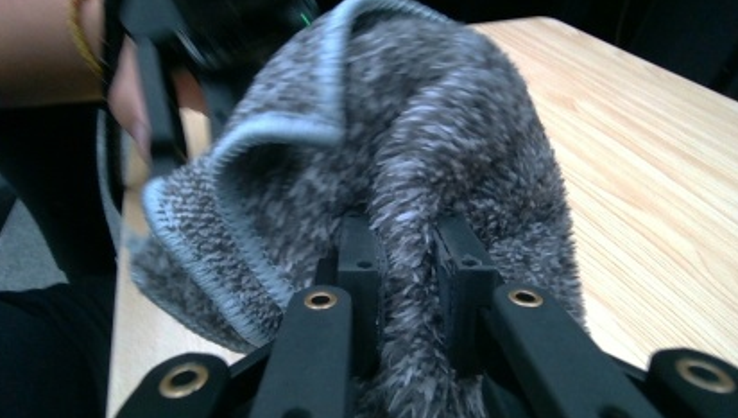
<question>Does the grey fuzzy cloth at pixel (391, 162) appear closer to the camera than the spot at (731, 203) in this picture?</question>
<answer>yes</answer>
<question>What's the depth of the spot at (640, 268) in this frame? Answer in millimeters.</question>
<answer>approx. 249 millimeters</answer>
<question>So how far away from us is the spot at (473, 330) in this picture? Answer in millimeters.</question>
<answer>approx. 76 millimeters</answer>
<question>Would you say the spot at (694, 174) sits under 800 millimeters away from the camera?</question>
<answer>yes</answer>
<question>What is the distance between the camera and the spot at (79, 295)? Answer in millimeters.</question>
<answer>approx. 294 millimeters</answer>
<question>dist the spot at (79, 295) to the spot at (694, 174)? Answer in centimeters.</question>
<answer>approx. 50.1 centimeters</answer>
